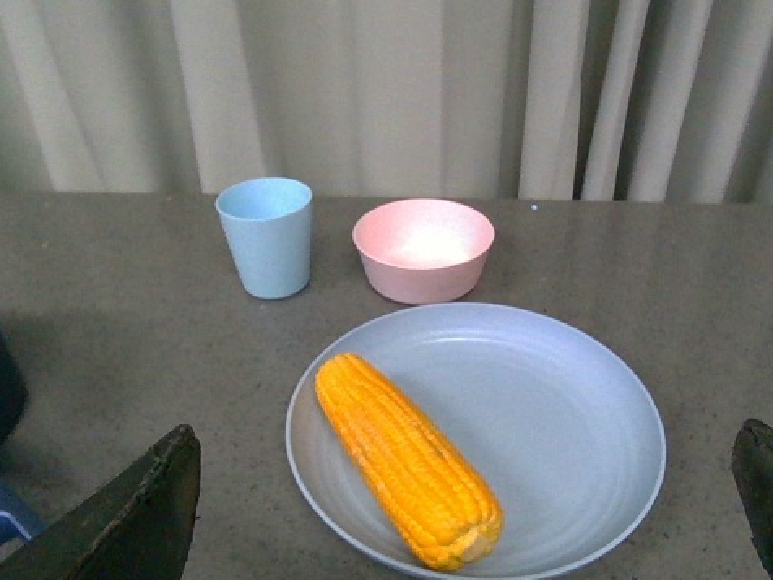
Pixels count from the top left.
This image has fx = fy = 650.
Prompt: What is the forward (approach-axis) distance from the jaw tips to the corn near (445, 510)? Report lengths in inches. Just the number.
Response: 5.6

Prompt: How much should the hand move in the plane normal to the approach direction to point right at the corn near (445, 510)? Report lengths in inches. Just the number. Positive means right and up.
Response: (0.3, -7.0)

